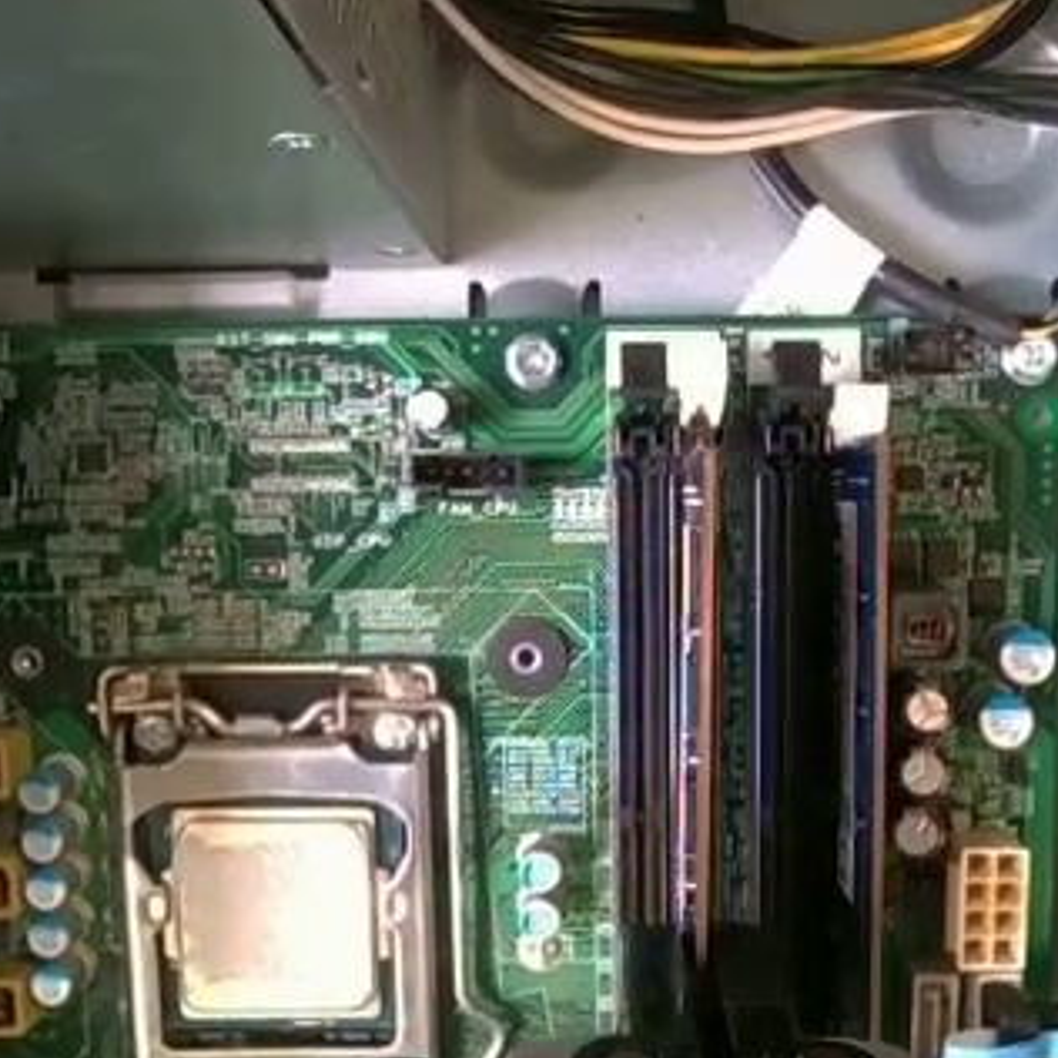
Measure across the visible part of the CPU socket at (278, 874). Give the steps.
Physical size ≈ 5.0 cm
Edge pixels: (125, 891), (457, 855)
Size in pixels = √((457 - 125)² + (891 - 855)²) = 334 px
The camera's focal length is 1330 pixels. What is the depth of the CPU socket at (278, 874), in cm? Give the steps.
Distance = focal length × physical size / size in pixels = 1330 × 5.0 / 334 = 19.9 cm
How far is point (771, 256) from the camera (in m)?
0.199
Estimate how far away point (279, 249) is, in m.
0.185
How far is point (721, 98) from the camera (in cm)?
18.7
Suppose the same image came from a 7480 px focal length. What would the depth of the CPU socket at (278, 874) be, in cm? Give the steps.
Distance = focal length × physical size / size in pixels = 7480 × 5.0 / 334 = 112.0 cm
